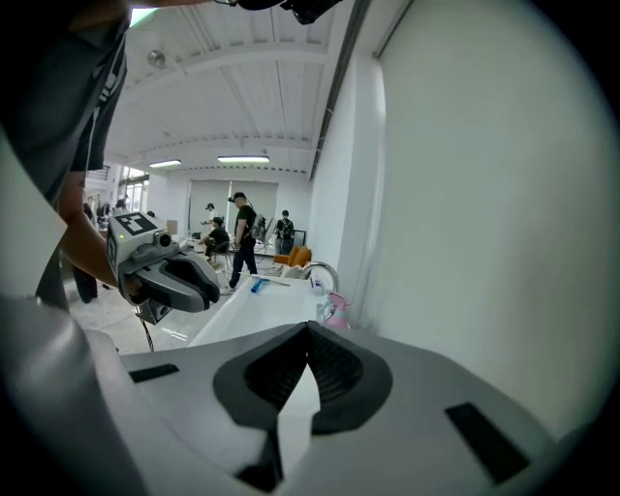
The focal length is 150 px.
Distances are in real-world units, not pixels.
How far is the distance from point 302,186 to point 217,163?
2.42 metres

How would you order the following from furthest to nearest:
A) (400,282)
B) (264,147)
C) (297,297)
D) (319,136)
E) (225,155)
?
(225,155)
(264,147)
(319,136)
(297,297)
(400,282)

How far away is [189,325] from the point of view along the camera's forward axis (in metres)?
1.16

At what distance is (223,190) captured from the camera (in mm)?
3522

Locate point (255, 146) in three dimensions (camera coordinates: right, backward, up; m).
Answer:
(-1.053, -2.358, 1.910)

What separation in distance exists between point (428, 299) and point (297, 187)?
375.2 cm

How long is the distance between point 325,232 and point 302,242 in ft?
9.36

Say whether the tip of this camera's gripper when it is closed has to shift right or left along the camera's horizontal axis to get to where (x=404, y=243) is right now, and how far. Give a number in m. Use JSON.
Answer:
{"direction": "right", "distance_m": 0.361}

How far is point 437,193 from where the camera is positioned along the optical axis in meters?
0.34

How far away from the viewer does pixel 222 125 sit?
1855mm

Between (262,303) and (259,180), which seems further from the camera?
(259,180)

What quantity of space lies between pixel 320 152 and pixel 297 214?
1.65 metres

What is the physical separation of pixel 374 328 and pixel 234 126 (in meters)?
3.23

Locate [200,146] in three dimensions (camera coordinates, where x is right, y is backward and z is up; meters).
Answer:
(-2.294, -2.241, 2.087)

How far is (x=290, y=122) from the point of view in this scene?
1883mm

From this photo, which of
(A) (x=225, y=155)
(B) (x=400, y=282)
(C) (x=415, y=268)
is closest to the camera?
(C) (x=415, y=268)

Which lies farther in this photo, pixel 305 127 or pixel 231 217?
pixel 231 217

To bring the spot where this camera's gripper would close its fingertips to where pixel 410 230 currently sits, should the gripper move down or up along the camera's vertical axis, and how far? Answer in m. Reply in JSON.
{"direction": "up", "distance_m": 0.116}

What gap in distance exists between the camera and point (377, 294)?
644 millimetres

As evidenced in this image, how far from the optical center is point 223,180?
3.46 m

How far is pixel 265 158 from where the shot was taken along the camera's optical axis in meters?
2.57

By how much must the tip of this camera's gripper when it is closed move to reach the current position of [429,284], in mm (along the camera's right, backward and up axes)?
(362, -254, -58)

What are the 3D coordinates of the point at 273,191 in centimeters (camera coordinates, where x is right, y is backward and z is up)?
(-97.8, -364.7, 147.6)

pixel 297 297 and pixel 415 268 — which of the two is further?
pixel 297 297

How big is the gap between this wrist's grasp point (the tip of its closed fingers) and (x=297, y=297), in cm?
69.7

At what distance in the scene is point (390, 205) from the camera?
1.963 ft

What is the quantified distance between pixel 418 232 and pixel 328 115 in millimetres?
2160
